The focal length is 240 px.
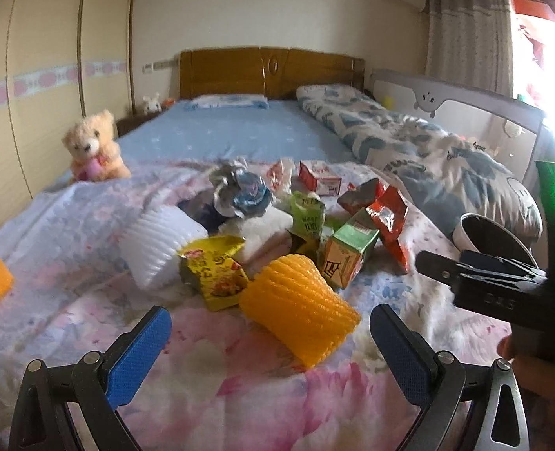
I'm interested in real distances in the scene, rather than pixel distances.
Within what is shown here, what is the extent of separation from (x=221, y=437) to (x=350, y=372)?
106 millimetres

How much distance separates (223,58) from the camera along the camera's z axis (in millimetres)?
1813

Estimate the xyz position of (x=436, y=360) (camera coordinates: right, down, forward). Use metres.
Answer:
(0.054, 0.044, 0.059)

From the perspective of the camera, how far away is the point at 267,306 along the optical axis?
162 millimetres

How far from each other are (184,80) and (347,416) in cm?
249.6

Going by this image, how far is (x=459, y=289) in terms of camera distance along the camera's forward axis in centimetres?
12.3

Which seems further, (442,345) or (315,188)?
(315,188)

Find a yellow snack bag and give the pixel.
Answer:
(214, 274)

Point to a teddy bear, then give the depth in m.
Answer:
(92, 149), 0.406 m

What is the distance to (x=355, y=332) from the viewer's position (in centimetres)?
18.4

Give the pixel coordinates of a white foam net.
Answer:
[155,247]

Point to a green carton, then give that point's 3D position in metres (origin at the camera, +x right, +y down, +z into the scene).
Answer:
(349, 254), at (0.063, 0.025, 0.205)

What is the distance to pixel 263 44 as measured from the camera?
1801 millimetres

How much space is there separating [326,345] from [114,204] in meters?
0.393

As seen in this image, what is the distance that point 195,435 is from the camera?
0.108 metres

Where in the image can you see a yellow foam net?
(300,313)

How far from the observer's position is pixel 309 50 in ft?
5.961

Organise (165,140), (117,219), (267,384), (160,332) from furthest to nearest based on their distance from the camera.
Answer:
(165,140), (117,219), (267,384), (160,332)

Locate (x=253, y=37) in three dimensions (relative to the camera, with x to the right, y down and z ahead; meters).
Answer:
(-0.200, -1.761, 1.751)

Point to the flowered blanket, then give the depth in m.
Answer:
(241, 392), 0.140 m

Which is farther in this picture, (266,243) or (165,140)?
(165,140)

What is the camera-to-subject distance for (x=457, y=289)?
125 millimetres
